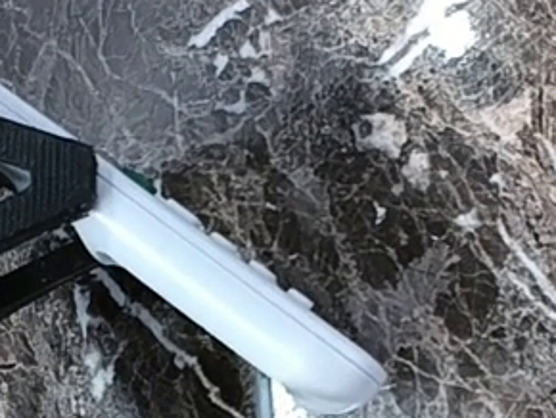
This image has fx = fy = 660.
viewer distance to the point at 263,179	0.203 metres
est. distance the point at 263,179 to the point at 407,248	0.051 metres
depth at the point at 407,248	0.178 metres
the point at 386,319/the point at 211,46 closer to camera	the point at 386,319
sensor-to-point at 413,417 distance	0.172 metres
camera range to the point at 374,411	0.178 metres
